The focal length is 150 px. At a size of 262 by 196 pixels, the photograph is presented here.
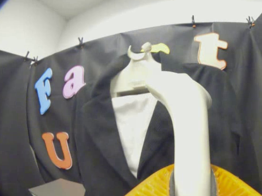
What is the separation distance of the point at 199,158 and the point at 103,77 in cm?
31.0

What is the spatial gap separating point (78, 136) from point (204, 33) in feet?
2.96

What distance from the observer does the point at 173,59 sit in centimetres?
33.2

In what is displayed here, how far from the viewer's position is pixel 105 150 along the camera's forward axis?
278 millimetres

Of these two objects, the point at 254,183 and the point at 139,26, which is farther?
the point at 139,26

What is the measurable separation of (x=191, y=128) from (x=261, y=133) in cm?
76.7

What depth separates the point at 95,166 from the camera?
11.78 inches

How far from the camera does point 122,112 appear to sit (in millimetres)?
329

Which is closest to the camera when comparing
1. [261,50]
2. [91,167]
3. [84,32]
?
[91,167]

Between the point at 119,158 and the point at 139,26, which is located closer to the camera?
the point at 119,158

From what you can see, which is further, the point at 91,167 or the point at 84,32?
the point at 84,32

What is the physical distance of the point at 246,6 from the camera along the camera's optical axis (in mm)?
705

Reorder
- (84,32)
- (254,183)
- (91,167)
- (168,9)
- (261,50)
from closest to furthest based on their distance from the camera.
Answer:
(254,183)
(91,167)
(261,50)
(168,9)
(84,32)

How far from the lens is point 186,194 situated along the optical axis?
7.8 cm

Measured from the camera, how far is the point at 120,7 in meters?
1.16

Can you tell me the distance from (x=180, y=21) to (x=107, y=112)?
884 millimetres

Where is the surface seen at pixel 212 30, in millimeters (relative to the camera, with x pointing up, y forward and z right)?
(505, 765, 460)

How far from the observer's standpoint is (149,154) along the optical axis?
261 millimetres

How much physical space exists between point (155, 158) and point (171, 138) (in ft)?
0.18

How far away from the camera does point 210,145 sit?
23.0cm

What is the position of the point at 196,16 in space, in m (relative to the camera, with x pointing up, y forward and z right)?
(0.657, 0.831, 0.376)

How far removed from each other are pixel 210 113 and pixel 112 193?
288 millimetres

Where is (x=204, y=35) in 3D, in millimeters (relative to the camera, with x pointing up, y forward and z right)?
(435, 756, 396)
